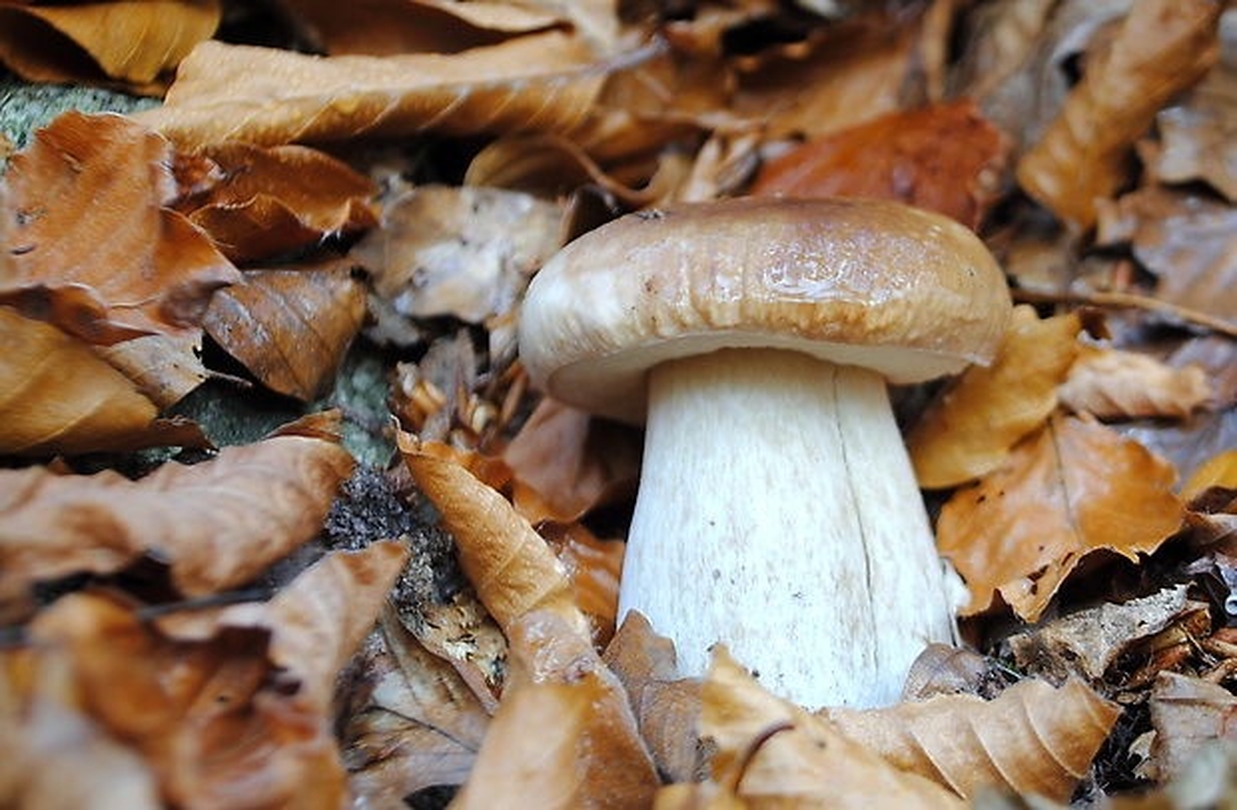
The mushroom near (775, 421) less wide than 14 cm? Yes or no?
Yes

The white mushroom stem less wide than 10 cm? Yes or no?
Yes

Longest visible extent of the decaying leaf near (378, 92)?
9.4 cm

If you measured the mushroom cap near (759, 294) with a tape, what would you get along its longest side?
8.1 cm

